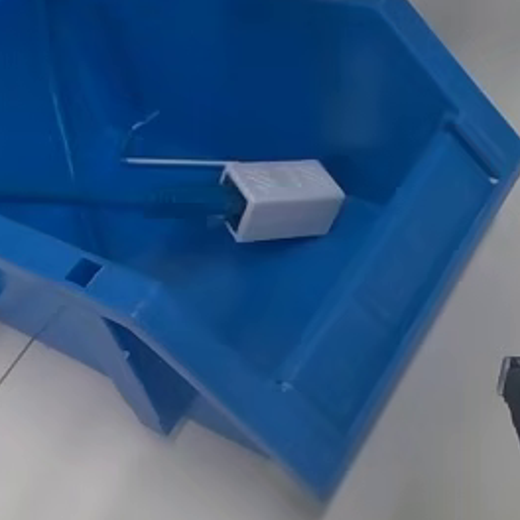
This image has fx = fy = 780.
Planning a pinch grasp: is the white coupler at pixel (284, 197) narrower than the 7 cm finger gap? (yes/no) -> yes
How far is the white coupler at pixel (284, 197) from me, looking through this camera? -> Somewhere near 24.9 cm.
